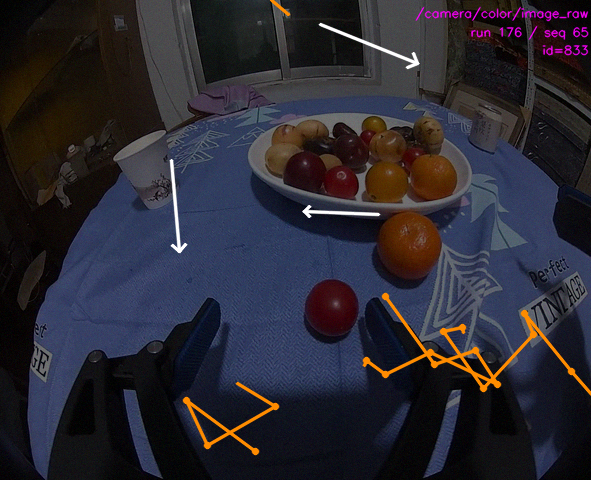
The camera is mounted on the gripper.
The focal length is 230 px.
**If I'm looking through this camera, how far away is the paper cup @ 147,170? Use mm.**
209 mm

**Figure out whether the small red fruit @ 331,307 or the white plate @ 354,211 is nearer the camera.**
the small red fruit

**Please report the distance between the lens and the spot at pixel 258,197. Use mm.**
230 mm

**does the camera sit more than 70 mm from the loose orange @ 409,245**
yes

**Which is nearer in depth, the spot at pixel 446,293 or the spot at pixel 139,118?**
the spot at pixel 446,293

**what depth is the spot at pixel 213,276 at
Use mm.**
166 mm

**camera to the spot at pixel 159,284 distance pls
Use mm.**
163 mm

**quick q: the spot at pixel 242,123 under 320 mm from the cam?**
no

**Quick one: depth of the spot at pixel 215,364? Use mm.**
118 mm

